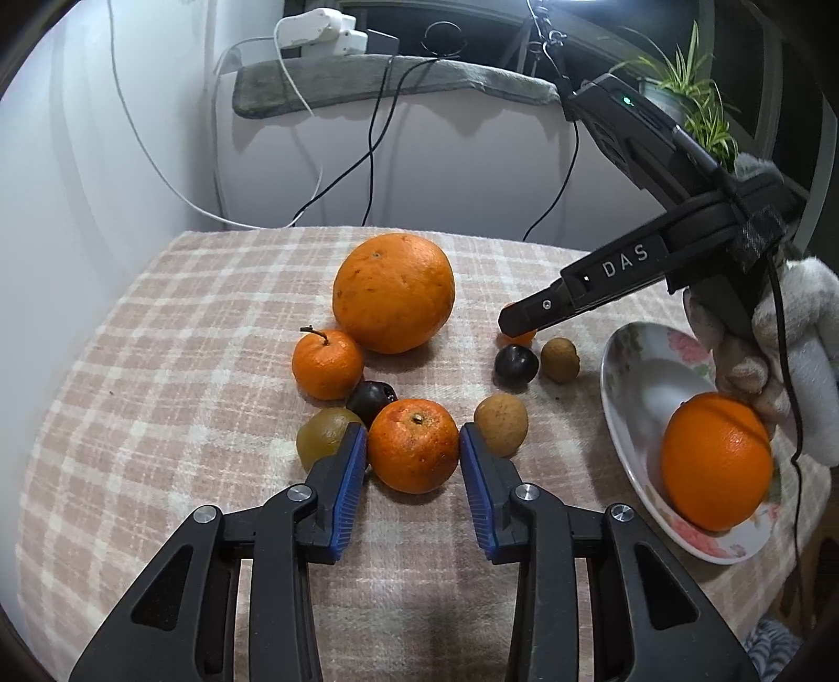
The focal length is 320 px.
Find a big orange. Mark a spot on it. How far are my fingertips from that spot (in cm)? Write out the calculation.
Where the fingertips would meet: pixel (412, 432), depth ≈ 13.1 cm
Big orange: pixel (394, 285), depth ≈ 15.8 cm
Forward = object depth - fingertip depth = 15.8 - 13.1 = 2.7 cm
Right of the fingertips ≈ -0.9 cm
Down from the fingertips ≈ -6.6 cm
Distance = √(forward² + right² + down²) = √(2.7² + (-0.9)² + (-6.6)²) = 7.2 cm
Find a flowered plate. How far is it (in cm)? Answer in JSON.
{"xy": [654, 368], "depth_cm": 18.1}
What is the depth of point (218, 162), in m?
0.35
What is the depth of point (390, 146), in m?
0.37
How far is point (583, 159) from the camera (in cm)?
37.7
